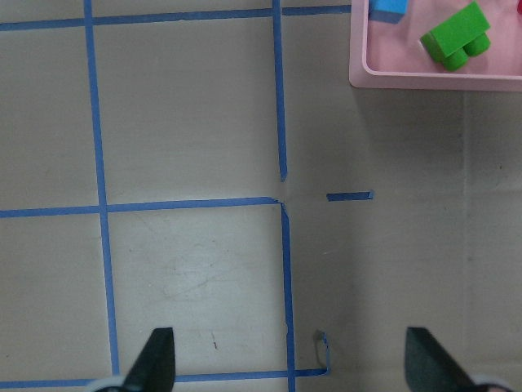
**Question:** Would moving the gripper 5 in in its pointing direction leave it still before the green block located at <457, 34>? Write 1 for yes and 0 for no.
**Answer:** 1

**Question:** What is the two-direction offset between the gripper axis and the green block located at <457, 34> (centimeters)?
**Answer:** Right by 21.8 cm and up by 21.9 cm.

